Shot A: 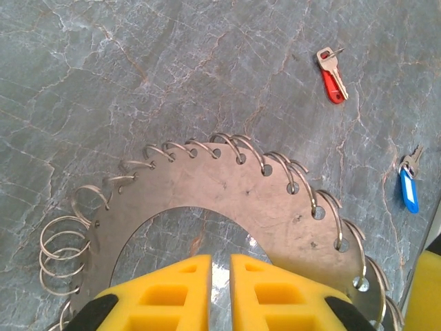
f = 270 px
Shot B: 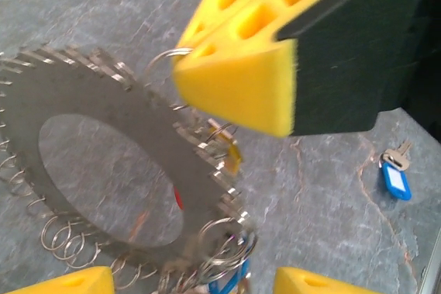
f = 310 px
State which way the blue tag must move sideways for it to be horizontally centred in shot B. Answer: Left.
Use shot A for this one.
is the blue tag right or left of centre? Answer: Right.
